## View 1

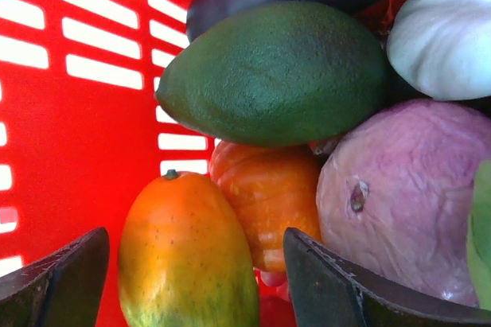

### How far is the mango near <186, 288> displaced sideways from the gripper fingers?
Just about 0.003 meters to the left.

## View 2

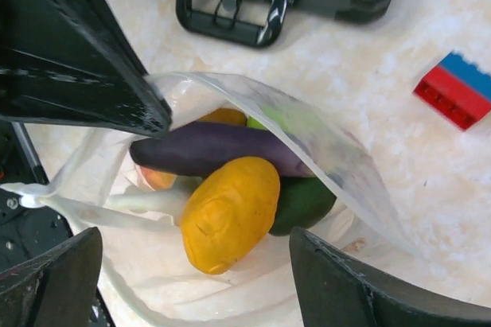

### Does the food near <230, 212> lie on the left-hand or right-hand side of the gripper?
Looks like right.

